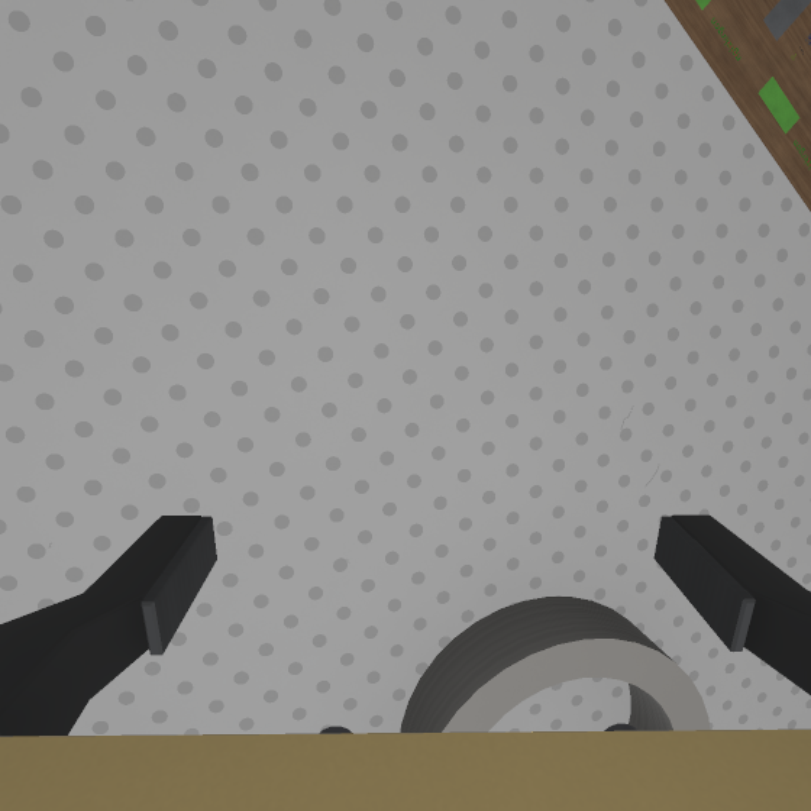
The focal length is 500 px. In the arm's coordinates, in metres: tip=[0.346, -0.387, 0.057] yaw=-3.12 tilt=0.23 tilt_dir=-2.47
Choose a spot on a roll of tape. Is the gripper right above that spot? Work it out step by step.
Roll of tape: pixel (545, 658)
Going straight down, the gripper lands at: (405, 486)
Error right in the image ≈ 0.037 m
Error up in the image ≈ -0.047 m
Image right, in the arm's axes = (cos(yaw), sin(yaw)) = (cos(-3.12), sin(-3.12)) = (-1.000, -0.022)
Image up, in the arm's axes = (-sin(yaw), cos(yaw)) = (0.022, -1.000)
Move = error right × image right + error up × image up = 0.037 × (-1.000, -0.022) + (-0.047) × (0.022, -1.000) = (-0.038, 0.046) m
Goal = tip + move = (0.346, -0.387) + (-0.038, 0.046) = (0.308, -0.341) m
Length of the move = √((-0.038)² + 0.046²) = 0.060 m
Lined up (within 0.02 m)? 0.060 ≥ 0.02, so no
